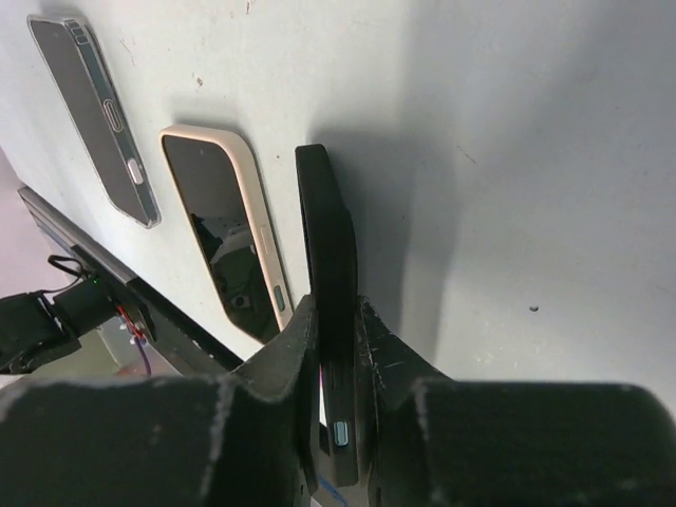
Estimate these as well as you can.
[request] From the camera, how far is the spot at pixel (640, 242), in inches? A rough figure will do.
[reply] 4
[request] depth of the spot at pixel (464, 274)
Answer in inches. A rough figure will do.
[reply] 6
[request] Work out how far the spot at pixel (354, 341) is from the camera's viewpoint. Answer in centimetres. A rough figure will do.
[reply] 13
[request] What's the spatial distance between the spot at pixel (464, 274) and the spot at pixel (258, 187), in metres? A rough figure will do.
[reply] 0.11
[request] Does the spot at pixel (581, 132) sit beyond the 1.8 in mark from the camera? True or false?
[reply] True
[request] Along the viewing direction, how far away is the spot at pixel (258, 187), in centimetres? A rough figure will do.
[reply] 21
